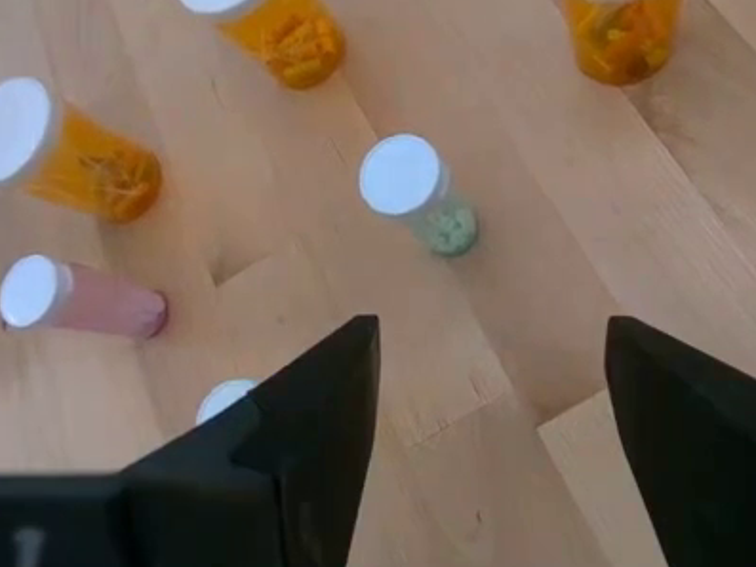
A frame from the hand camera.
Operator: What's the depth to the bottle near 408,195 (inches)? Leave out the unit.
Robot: 7.3
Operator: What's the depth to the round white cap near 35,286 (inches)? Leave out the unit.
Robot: 8.6
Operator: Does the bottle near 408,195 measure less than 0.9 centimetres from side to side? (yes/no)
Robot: No
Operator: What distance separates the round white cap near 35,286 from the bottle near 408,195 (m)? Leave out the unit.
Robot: 0.142
